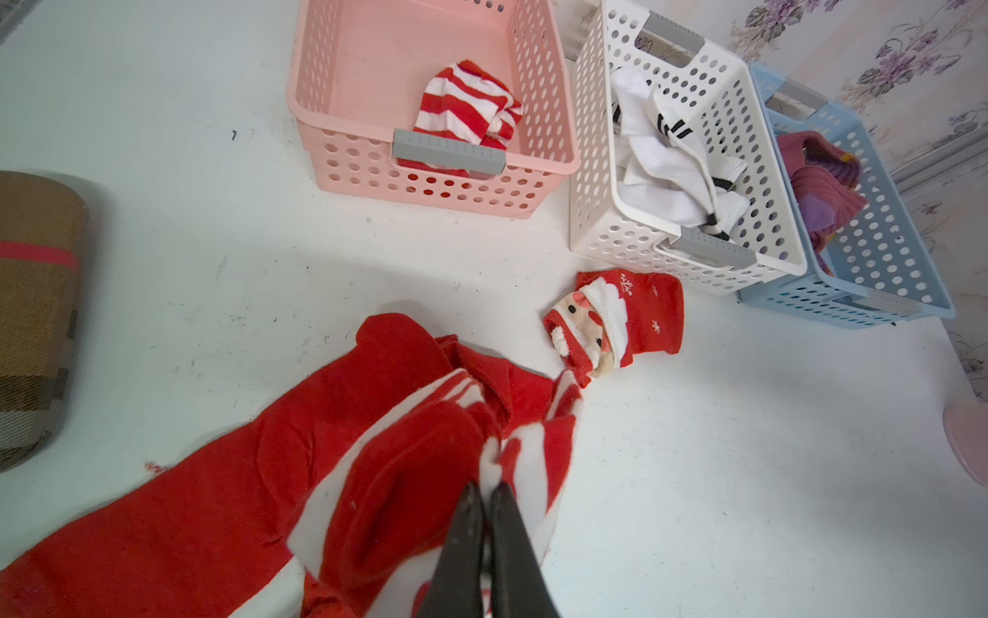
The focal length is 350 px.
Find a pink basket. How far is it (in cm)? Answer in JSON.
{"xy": [372, 48], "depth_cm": 36.0}
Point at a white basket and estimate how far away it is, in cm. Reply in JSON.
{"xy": [711, 95], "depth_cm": 46.6}
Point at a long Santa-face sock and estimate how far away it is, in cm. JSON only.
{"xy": [245, 503], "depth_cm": 20.1}
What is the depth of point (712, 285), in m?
0.365
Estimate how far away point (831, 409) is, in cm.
38.4
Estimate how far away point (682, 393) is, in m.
0.331
